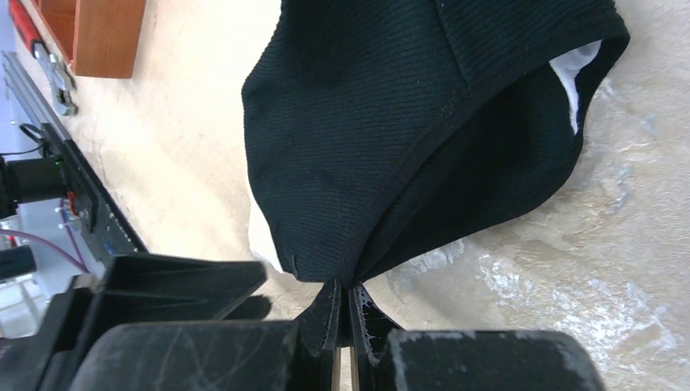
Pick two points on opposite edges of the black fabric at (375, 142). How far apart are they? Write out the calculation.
Physical size ≈ 15.8 cm
Opposite edges: (246, 142), (582, 142)
Apparent size = 582 − 246 = 336 px
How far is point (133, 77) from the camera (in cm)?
36.0
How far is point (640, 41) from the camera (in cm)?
12.1
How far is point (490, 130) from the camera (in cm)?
13.7
